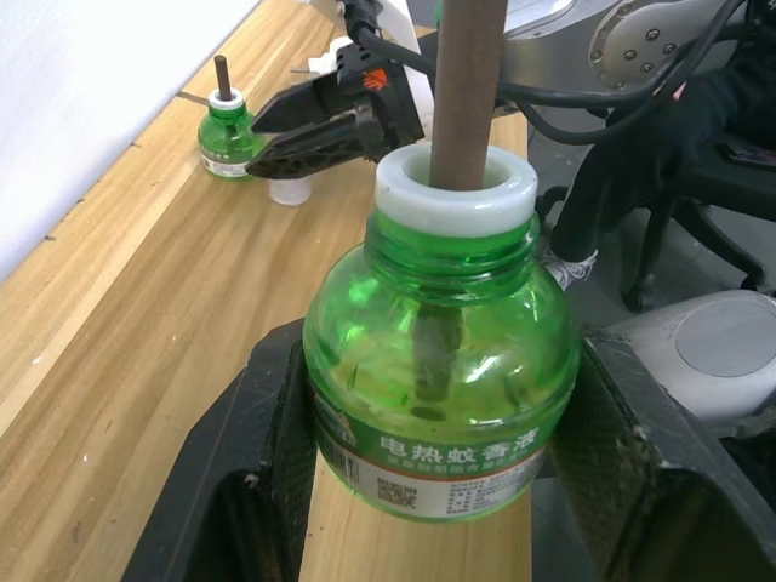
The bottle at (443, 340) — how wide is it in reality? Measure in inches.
The bottle at (443, 340): about 1.6 inches.
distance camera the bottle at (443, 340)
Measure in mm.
Around 64 millimetres.
